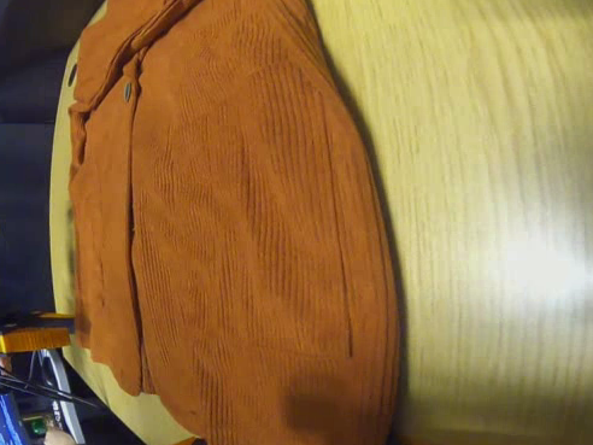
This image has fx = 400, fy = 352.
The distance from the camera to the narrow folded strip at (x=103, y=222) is 348 millimeters.
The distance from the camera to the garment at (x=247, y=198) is 182 millimeters.
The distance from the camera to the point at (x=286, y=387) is 156 millimeters.
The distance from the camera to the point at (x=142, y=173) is 272 millimeters.
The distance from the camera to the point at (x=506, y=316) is 103 millimeters.
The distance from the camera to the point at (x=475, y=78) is 114 millimeters.
